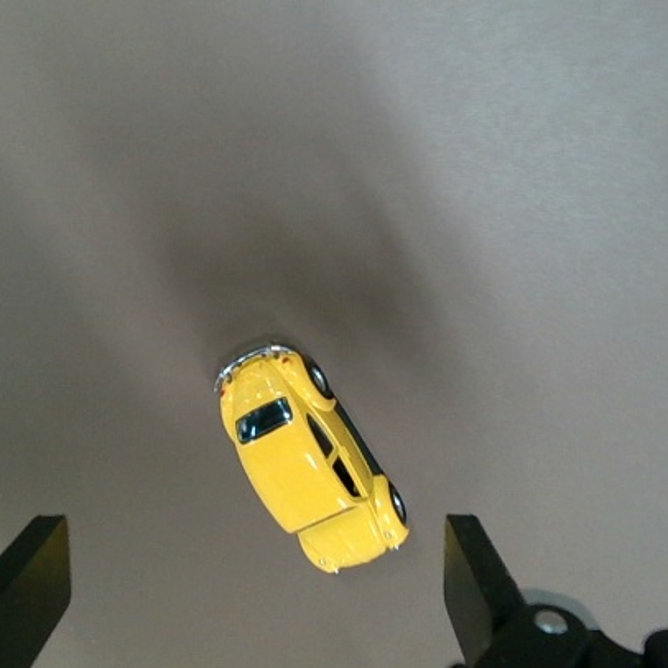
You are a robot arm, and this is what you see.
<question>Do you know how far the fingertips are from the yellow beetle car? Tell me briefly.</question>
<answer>9.5 cm.</answer>
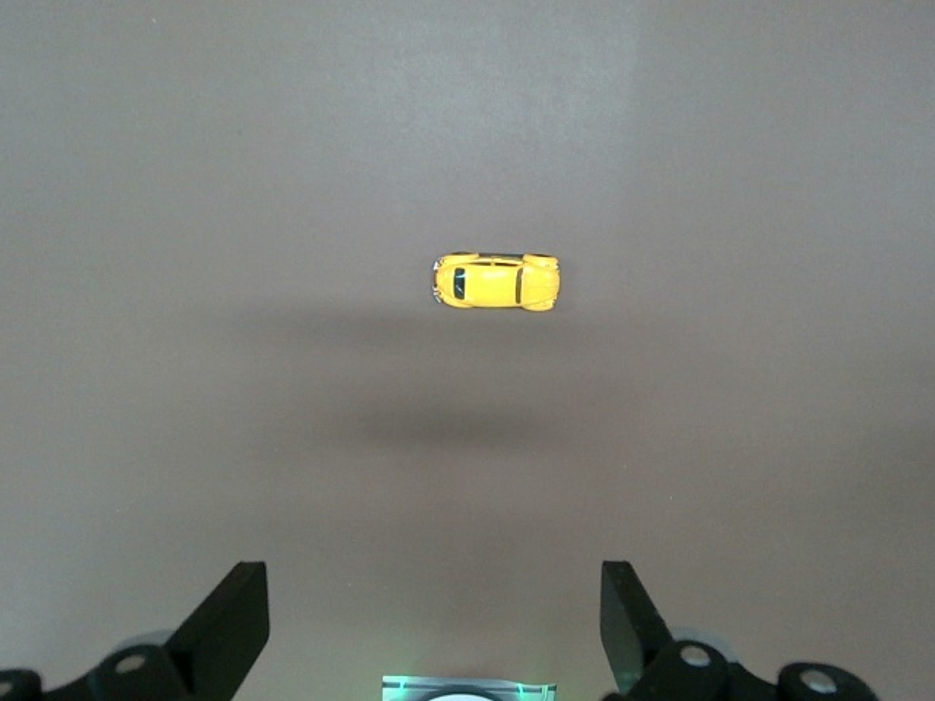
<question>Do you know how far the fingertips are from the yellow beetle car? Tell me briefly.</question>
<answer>33.0 cm.</answer>
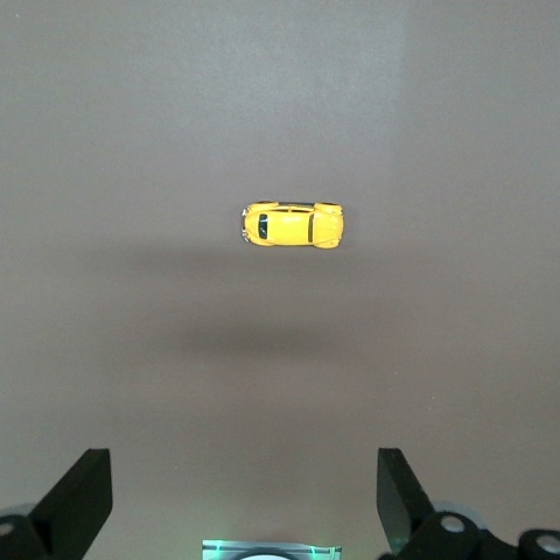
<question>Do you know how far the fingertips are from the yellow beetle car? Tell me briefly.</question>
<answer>32.8 cm.</answer>
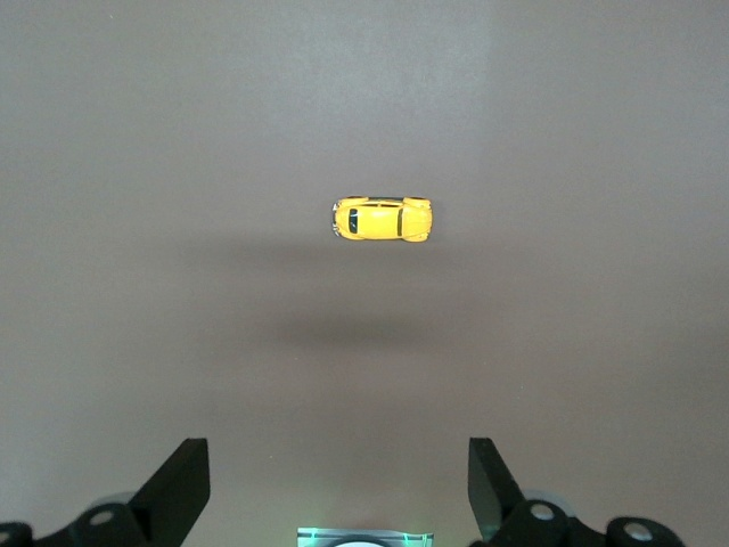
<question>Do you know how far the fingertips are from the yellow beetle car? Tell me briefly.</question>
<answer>32.8 cm.</answer>
